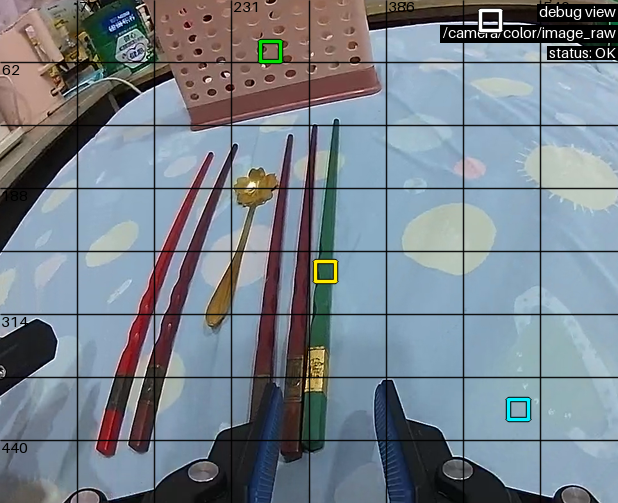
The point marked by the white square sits 61.3 cm from the camera.
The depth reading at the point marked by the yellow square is 18.3 cm.
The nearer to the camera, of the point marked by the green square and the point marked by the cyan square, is the point marked by the cyan square.
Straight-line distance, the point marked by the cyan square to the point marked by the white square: 76.0 cm.
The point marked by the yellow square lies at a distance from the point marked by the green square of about 22.6 cm.
